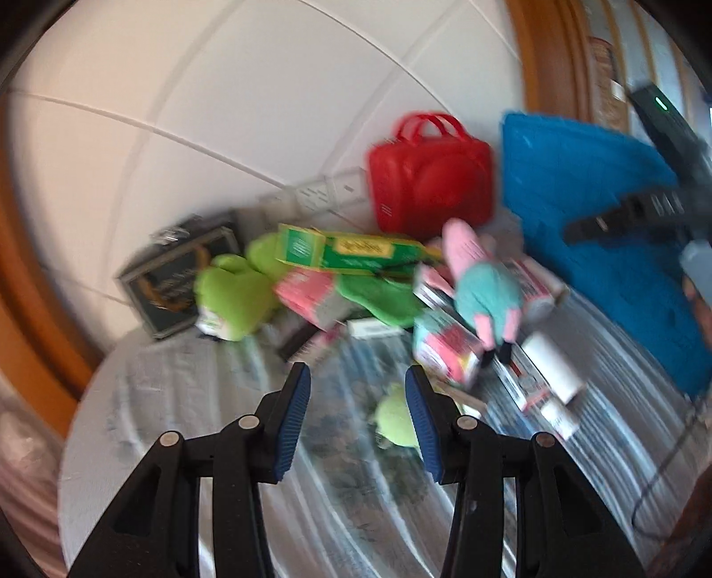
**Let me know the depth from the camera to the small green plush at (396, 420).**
The small green plush at (396, 420) sits 25.4 centimetres from the camera.

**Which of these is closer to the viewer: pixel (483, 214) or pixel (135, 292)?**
Out of pixel (483, 214) and pixel (135, 292), closest to the camera is pixel (135, 292).

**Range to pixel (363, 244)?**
Pixel (363, 244) lies at roughly 35.7 centimetres from the camera.

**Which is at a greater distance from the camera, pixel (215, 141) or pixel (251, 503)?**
Between pixel (215, 141) and pixel (251, 503), the one lying at greater depth is pixel (215, 141).

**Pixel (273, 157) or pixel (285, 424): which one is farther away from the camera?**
Comparing pixel (285, 424) and pixel (273, 157), the more distant object is pixel (273, 157).

